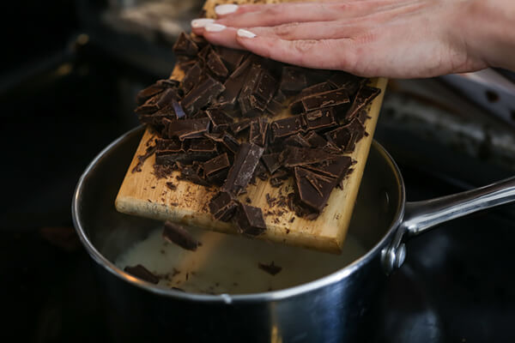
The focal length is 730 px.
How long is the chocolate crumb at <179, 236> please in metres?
0.022 meters.

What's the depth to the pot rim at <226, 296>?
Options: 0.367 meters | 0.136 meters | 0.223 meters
0.367 meters

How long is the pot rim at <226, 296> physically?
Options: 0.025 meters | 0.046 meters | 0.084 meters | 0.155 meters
0.155 meters

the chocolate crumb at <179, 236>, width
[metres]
0.011 meters.

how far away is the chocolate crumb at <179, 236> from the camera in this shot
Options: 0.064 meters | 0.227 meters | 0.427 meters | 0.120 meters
0.427 meters

